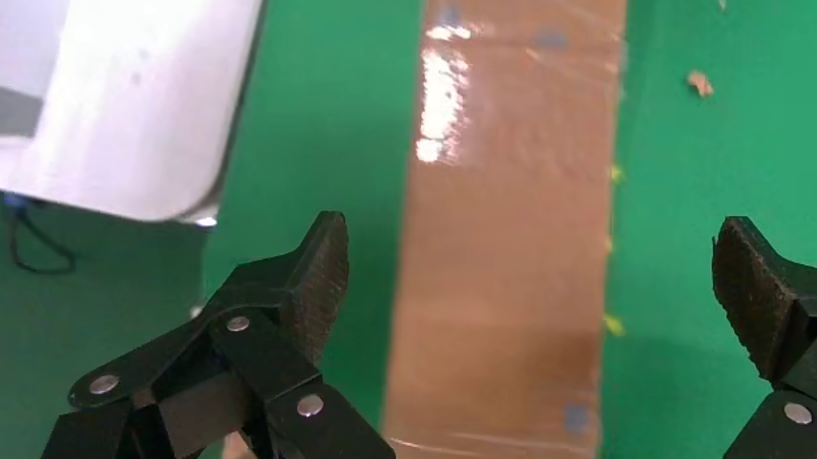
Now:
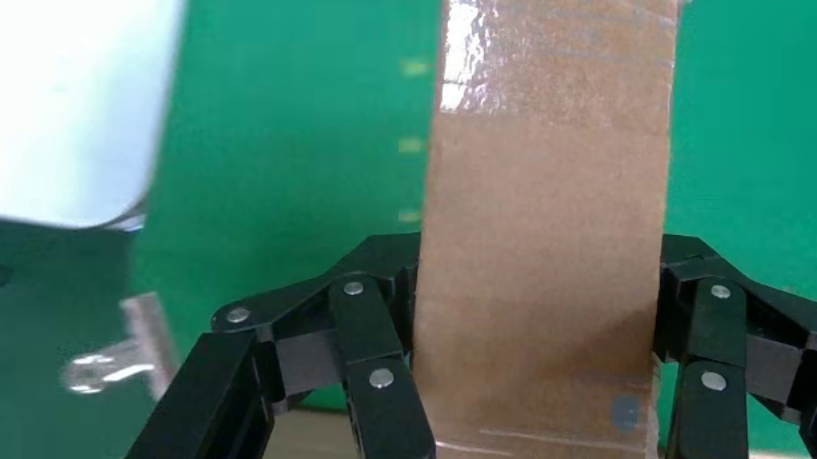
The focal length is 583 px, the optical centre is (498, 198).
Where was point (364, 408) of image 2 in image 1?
on the gripper
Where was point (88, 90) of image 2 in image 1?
[163, 82]
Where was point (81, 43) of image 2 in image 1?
[159, 35]
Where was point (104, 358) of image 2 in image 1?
hidden
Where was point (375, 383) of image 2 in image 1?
on the gripper
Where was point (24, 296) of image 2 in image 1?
[91, 284]
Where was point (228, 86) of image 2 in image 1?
[316, 82]
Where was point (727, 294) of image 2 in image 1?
on the gripper
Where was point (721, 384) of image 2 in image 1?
on the gripper
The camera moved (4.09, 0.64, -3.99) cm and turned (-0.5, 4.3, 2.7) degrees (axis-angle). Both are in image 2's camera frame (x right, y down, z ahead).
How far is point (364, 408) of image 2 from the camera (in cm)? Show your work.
Same point in image 1: it moves with the camera, so can't triangulate
Depth ≈ 8.4 cm
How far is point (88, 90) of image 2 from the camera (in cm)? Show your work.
Same point in image 1: (163, 82)
Lens distortion: small
With the camera's turn undone = (163, 82) rotated by (0.5, -4.3, -2.7) degrees = (96, 89)
Parallax in x = 96 - 88 = 8 px, too small to triangulate
Depth ≈ 77.7 cm
